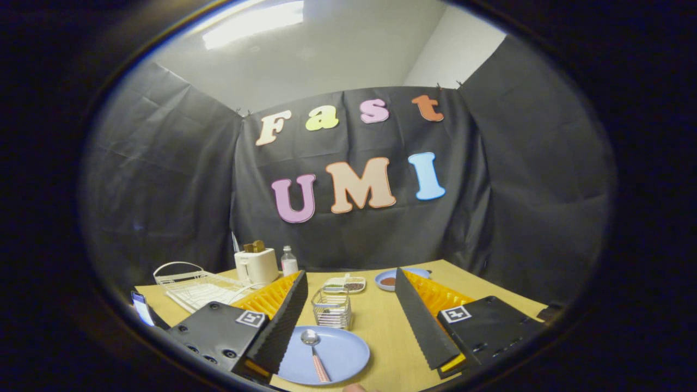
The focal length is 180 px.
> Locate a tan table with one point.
(392,331)
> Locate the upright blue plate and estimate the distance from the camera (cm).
I don't see an upright blue plate.
